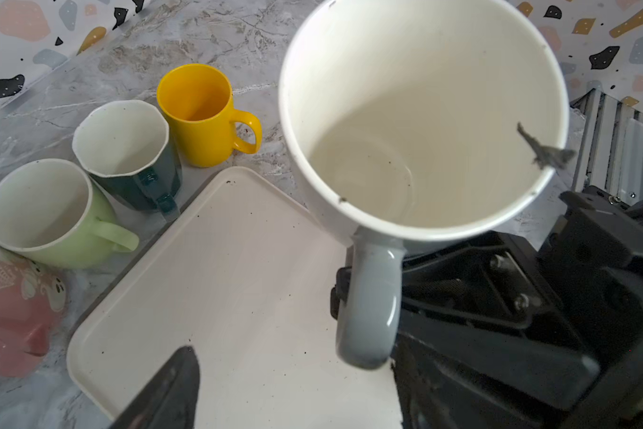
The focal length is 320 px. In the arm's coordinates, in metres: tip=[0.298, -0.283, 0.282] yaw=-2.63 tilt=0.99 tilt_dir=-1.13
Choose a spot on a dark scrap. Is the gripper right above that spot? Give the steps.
Dark scrap: at (544, 151)
Spot straight below the gripper: (271, 374)
Gap right in the picture ~ 0.062 m
Gap up in the picture ~ 0.045 m
Picture right, in the arm's axes = (cos(yaw), sin(yaw)) = (cos(-2.63), sin(-2.63)) = (-0.872, -0.490)
Picture up, in the arm's axes = (-sin(yaw), cos(yaw)) = (0.490, -0.872)
Move = gap right * picture right + gap up * picture up = 0.062 * (-0.872, -0.490) + 0.045 * (0.490, -0.872) = (-0.032, -0.070) m
New position = tip + move = (0.298, -0.283) + (-0.032, -0.070) = (0.266, -0.353) m
Distance to move = sqrt((-0.032)**2 + (-0.070)**2) = 0.077 m
Lined up (within 0.02 m)? 0.077 >= 0.02, so no
